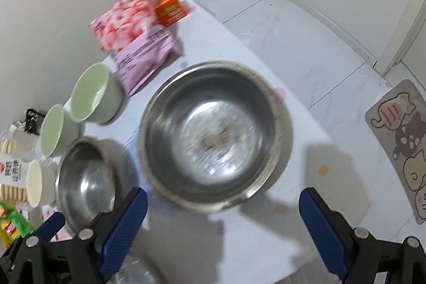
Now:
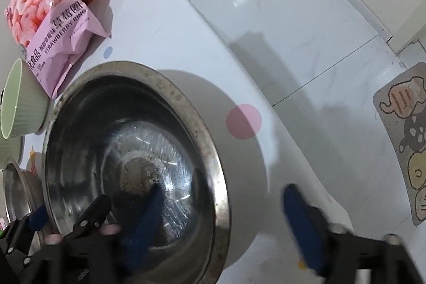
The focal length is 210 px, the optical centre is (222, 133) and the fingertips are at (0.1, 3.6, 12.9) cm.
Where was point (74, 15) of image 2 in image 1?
[163, 37]
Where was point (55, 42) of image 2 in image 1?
[148, 52]
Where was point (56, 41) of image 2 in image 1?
[148, 51]
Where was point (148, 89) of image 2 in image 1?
[237, 75]
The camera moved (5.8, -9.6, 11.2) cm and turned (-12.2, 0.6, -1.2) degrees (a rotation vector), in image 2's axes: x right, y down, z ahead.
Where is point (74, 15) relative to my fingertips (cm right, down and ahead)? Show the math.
Same point in image 1: (163, 37)
Lens distortion: too large to triangulate
Depth ≈ 15.1 cm
Right of the camera ≈ -15.1 cm
Down from the camera ≈ -12.1 cm
Offset = (right, down, depth) − fingertips = (-15.1, -12.1, 15.1) − (0.1, 3.6, 12.9) = (-15.2, -15.7, 2.2) cm
Between the fingers? no
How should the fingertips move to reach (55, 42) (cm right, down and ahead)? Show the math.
Same point in image 1: (148, 52)
Lens distortion: too large to triangulate
Depth ≈ 15.1 cm
Right of the camera ≈ -17.2 cm
Down from the camera ≈ -9.4 cm
Offset = (right, down, depth) − fingertips = (-17.2, -9.4, 15.1) − (0.1, 3.6, 12.9) = (-17.3, -13.0, 2.2) cm
Between the fingers? no
